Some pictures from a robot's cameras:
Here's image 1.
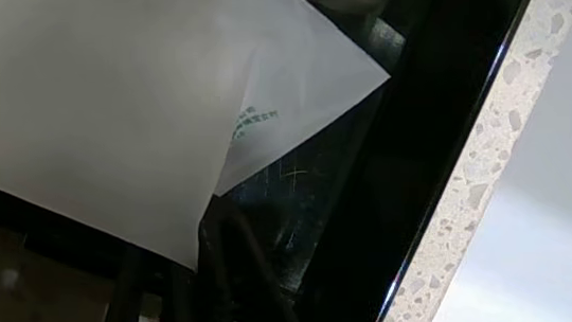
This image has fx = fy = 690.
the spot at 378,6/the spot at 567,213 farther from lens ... spot at 567,213
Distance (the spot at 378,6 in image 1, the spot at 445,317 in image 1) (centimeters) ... 22.7
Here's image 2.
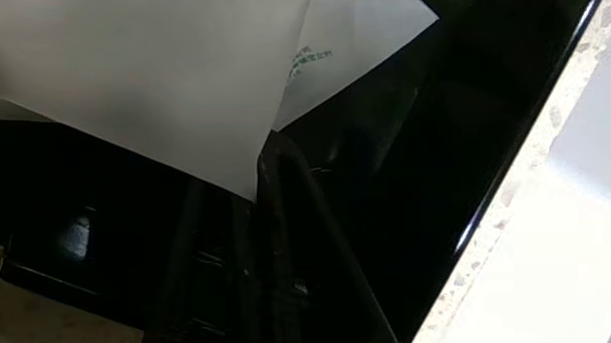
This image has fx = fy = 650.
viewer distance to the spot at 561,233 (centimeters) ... 38.1
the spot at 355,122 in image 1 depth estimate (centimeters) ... 19.8
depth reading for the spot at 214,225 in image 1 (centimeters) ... 12.2
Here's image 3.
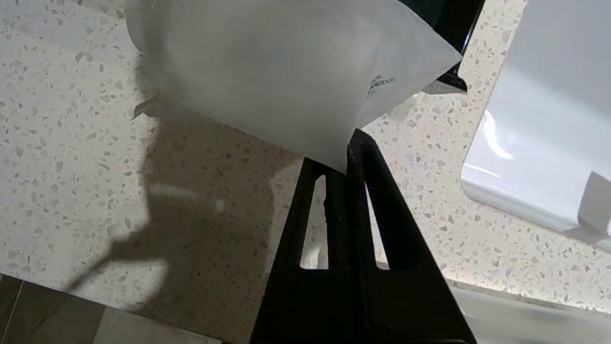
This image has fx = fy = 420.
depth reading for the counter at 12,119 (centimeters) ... 21.7
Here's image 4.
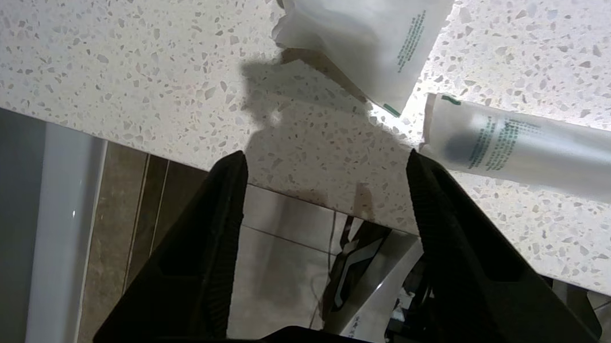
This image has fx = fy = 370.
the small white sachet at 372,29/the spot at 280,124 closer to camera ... small white sachet at 372,29
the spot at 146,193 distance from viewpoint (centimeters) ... 52.9
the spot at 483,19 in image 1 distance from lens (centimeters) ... 17.4
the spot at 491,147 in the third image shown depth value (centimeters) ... 38.9
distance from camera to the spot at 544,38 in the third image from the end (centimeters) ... 13.8
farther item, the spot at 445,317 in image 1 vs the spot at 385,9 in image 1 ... spot at 445,317 in image 1
